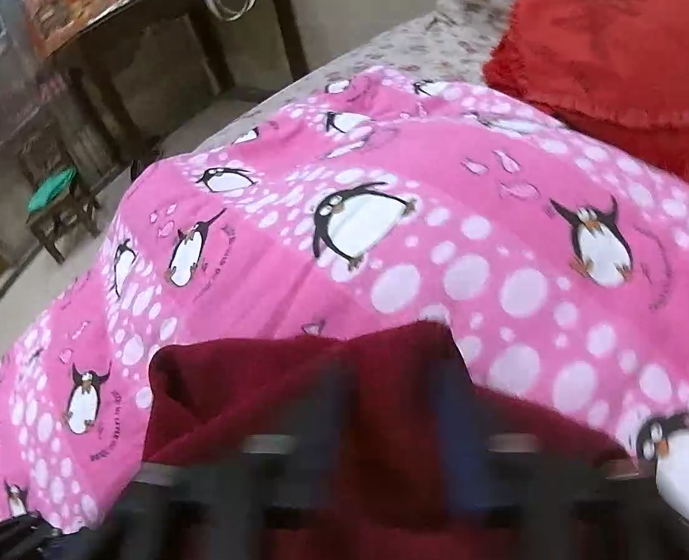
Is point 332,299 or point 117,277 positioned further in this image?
point 117,277

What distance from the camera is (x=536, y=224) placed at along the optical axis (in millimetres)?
159

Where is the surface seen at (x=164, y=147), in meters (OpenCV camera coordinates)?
(-0.976, -0.692, 1.811)

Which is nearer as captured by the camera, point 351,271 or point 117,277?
point 351,271

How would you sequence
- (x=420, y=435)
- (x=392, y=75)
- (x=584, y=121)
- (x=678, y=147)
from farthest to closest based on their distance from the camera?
(x=392, y=75) → (x=584, y=121) → (x=678, y=147) → (x=420, y=435)

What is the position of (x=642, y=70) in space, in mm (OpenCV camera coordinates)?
(298, -216, 260)

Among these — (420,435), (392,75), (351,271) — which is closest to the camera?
(420,435)

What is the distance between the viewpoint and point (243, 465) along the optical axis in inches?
2.73

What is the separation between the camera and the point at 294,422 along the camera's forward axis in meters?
0.086

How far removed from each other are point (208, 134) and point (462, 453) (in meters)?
1.981

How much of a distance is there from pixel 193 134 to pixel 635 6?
6.501 feet

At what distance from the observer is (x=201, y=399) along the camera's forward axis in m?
0.149

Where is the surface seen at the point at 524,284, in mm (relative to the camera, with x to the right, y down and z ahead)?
(74, 2, 147)

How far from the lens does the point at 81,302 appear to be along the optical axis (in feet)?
0.986

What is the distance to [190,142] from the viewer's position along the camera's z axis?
175.3 cm

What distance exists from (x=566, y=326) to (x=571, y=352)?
0.037 ft

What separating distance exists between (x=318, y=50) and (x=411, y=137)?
1.473m

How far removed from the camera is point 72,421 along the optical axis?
20.6 cm

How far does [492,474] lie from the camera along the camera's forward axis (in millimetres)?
63

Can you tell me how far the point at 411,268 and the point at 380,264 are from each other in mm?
14

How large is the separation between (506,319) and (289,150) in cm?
28.2

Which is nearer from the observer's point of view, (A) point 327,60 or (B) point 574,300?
(B) point 574,300

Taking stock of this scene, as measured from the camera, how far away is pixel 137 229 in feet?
0.943
